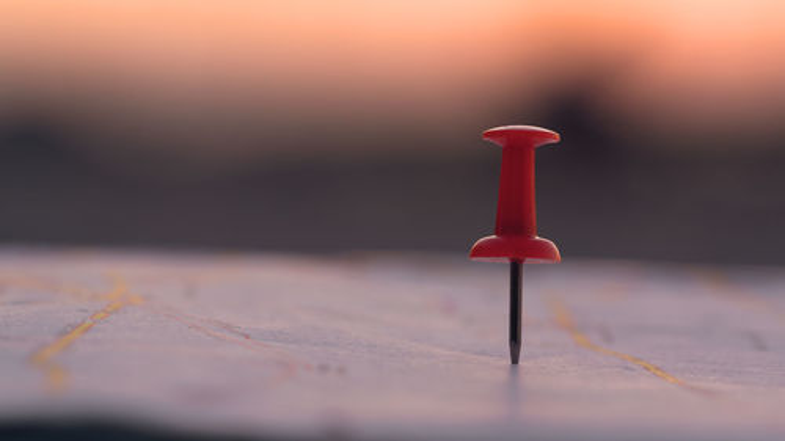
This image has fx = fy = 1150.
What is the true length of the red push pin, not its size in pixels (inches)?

approximately 0.9 in

